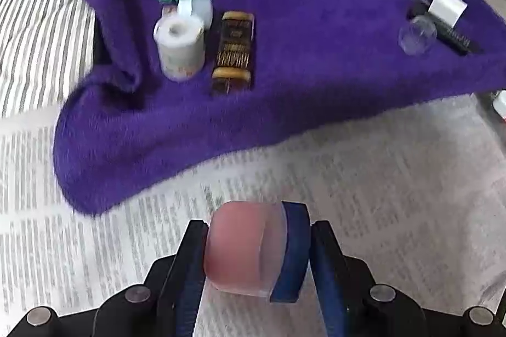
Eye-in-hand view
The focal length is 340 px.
Is it the purple towel at 329,56 or the newspaper at 426,193 that's closer to the camera?
newspaper

Please work out how wide the small white roll at 180,41 is. (Unit: cm) Digits only.
3

distance the newspaper at 426,193 and the small white roll at 180,41
(Unit: cm) Digits only.
17

